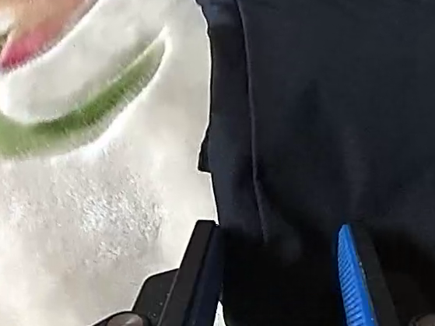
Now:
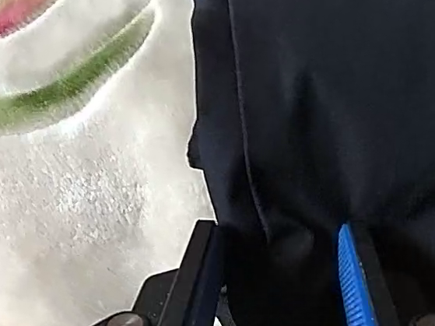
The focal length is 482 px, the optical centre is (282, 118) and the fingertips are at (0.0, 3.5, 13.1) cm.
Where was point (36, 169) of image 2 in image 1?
[60, 192]
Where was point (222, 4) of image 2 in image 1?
[235, 19]
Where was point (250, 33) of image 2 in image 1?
[259, 50]
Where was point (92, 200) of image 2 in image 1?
[114, 220]
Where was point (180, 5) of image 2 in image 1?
[189, 35]
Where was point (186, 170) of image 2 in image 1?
[198, 186]
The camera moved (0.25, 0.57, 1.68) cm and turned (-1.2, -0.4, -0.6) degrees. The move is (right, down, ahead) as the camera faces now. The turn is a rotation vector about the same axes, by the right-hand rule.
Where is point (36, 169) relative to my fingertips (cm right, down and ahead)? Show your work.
In image 1: (60, 192)
Lens distortion: too large to triangulate
Depth by eye ≈ 15.0 cm
Right of the camera ≈ -8.5 cm
Down from the camera ≈ 1.7 cm
From the fingertips = (right, down, depth) - fingertips = (-8.5, 1.7, 15.0) - (0.0, 3.5, 13.1) = (-8.5, -1.8, 1.9) cm
If I closed now, would that point be between the fingertips? no
